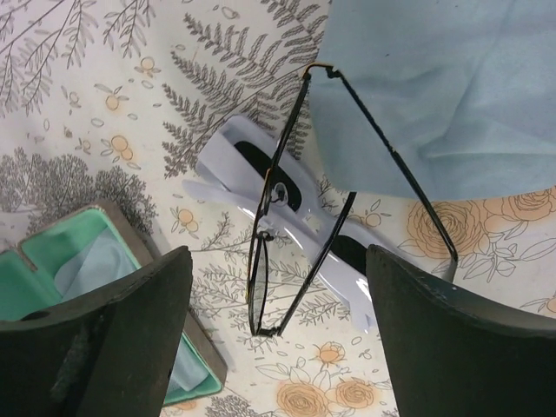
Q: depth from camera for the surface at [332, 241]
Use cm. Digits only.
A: 18.1
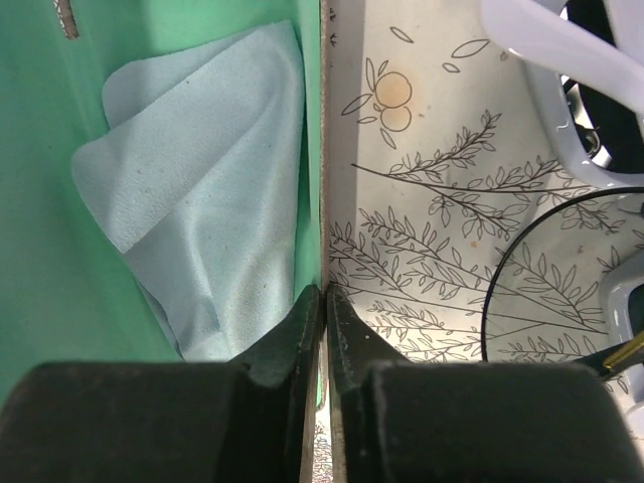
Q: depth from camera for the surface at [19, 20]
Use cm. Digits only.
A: 11.8
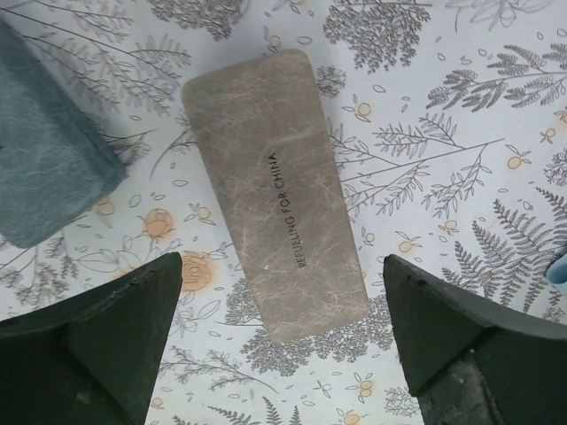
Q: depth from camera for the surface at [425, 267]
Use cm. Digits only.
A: 24.3
